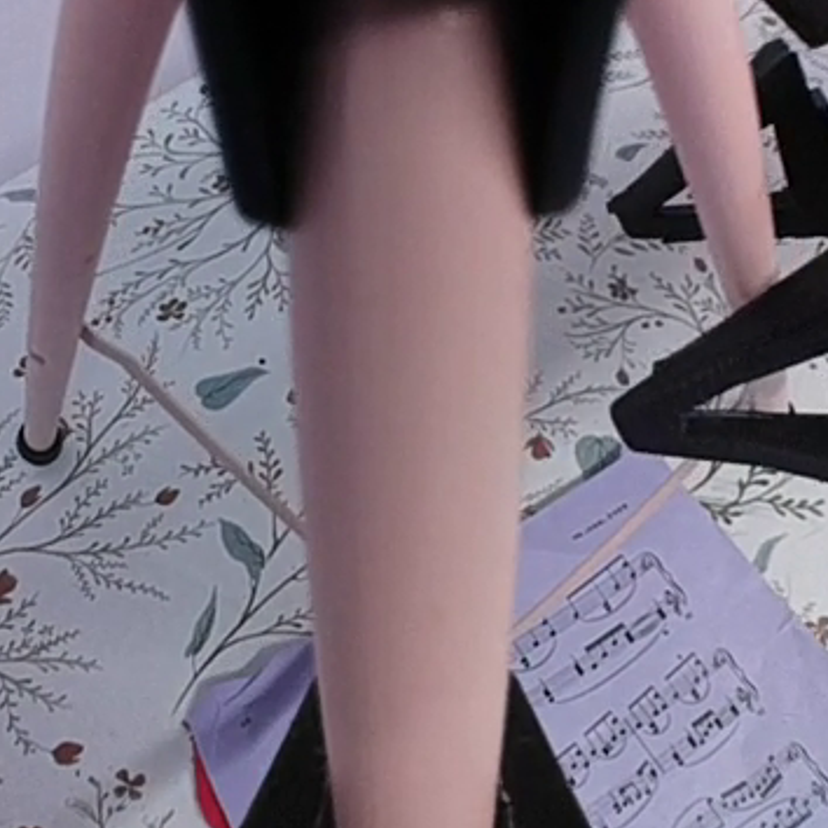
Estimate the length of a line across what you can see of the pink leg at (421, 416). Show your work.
Physical size ≈ 1.4 cm
Endpoints: (300, 416), (520, 416)
Apparent size = 520 - 300 = 220 px
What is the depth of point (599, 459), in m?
0.32
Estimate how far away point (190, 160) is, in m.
0.44
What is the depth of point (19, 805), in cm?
22.2
